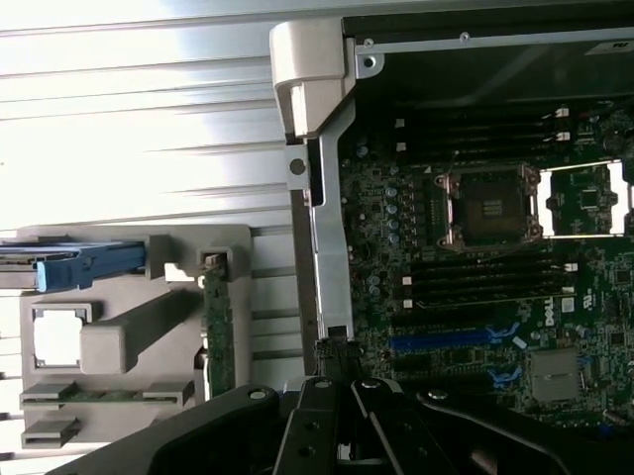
The distance between the camera and the point at 74,123 comes out to 363 mm.
The distance between the camera and the point at 59,269 comes out to 212 mm.
Measured from the camera, the point at 560,305 is 358 mm away.
